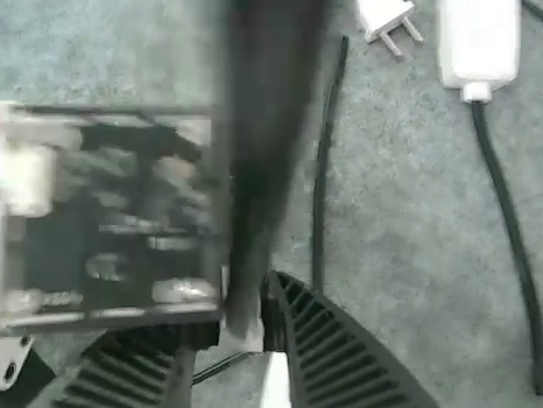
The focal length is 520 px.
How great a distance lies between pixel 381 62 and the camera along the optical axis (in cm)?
23.6

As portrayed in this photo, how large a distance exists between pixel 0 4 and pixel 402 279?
0.212 m

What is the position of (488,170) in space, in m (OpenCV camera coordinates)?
(0.096, -0.015, 0.230)

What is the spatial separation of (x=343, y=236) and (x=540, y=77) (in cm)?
11.8

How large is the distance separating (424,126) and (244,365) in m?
0.128

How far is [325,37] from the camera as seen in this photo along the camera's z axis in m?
0.236

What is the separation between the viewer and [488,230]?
0.225 metres

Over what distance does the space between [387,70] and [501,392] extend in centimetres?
14.3

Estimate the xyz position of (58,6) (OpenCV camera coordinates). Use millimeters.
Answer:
(-95, -88, 232)

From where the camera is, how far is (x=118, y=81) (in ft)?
0.749

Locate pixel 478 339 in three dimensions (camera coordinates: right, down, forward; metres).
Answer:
(0.085, 0.056, 0.218)

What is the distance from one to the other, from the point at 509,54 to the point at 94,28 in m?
0.182

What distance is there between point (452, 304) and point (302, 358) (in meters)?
0.141

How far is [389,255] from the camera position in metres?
0.222

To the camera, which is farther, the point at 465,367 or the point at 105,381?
the point at 465,367

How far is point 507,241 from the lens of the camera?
0.738 ft

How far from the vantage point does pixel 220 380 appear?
211 millimetres

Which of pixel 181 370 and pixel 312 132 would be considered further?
pixel 312 132

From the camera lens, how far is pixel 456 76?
0.230 meters

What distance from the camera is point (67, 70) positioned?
0.747 ft

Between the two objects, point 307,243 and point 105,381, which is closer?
point 105,381
